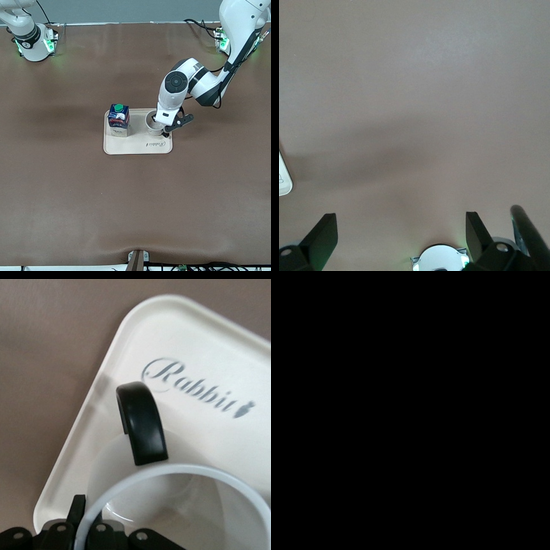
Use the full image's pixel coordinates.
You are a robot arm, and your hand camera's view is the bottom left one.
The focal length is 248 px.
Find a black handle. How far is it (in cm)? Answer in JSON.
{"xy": [142, 423], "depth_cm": 11.6}
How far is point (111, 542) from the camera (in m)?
0.105
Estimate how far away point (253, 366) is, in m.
0.179
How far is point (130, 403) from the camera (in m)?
0.118
